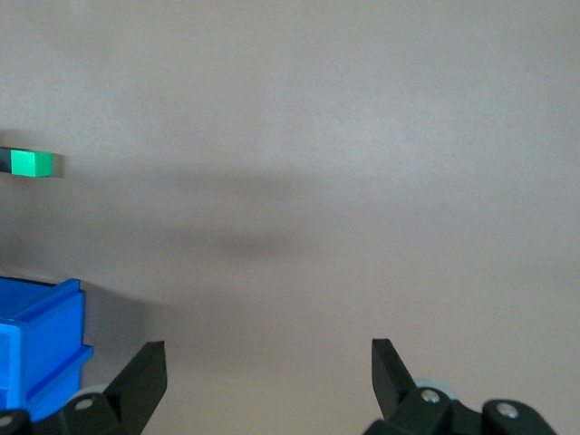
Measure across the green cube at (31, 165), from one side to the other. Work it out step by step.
Real size ≈ 3.5 cm
Opposite edges: (31, 151), (31, 176)
Size in pixels = 176 - 151 = 25 px
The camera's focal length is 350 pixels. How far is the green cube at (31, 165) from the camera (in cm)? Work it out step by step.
Depth = focal length · real size / size in pixels = 350 · 3.5 / 25 = 49.0 cm
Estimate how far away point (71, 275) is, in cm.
56.8
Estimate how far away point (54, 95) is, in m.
0.518
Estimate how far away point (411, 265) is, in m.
0.523
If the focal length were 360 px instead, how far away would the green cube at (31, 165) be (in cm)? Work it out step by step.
Depth = focal length · real size / size in pixels = 360 · 3.5 / 25 = 50.4 cm
